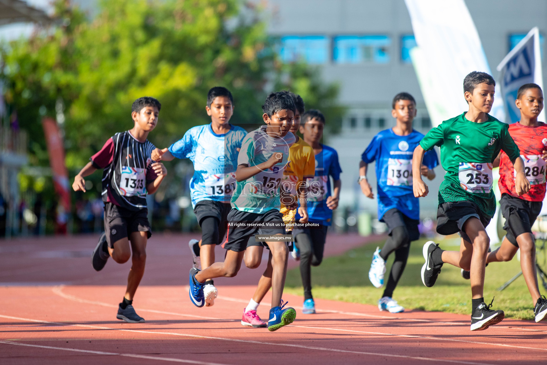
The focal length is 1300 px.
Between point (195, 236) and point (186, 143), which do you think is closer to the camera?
point (186, 143)

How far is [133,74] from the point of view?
185 feet

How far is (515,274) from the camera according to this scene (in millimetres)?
21344

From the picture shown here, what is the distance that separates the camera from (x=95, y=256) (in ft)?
43.0

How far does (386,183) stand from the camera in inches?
572

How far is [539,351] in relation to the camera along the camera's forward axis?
31.2 feet

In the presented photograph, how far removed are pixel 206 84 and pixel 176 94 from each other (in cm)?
951

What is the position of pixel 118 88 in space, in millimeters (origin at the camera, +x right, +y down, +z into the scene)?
(-6749, -4093, 56812)

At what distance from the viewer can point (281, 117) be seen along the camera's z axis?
10.6 metres

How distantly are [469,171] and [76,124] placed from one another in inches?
1855

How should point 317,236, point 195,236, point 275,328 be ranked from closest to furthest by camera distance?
point 275,328 → point 317,236 → point 195,236

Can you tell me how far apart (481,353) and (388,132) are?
18.7ft

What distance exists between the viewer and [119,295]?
56.9 ft

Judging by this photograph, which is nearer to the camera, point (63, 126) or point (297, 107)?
point (297, 107)

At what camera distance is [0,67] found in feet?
185

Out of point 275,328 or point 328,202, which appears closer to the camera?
point 275,328

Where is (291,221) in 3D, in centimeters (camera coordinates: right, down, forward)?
(16, 34, 1148)

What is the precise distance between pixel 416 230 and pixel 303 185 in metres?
2.87

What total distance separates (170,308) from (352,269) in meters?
11.0

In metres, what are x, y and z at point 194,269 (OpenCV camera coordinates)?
(-0.75, 0.82, 12.26)

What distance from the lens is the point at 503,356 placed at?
916cm

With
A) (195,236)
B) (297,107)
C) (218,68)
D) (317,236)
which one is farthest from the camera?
(218,68)

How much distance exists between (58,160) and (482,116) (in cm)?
4095
